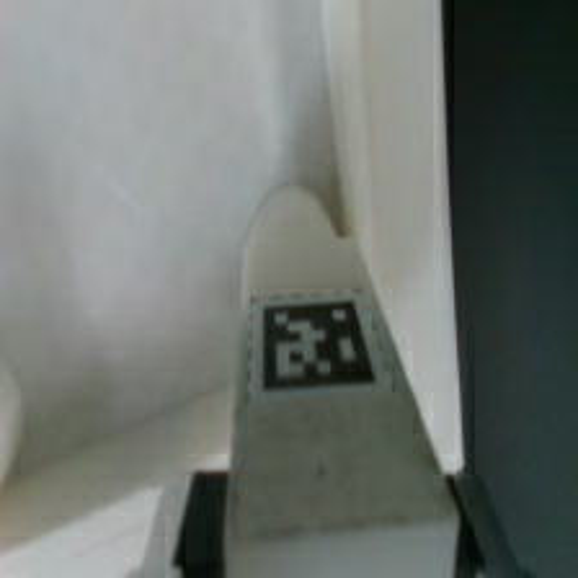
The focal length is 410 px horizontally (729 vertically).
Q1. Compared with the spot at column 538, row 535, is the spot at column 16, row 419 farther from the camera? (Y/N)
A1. N

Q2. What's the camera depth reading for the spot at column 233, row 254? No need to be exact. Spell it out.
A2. fourteen centimetres

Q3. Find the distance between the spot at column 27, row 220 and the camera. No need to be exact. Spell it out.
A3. thirteen centimetres

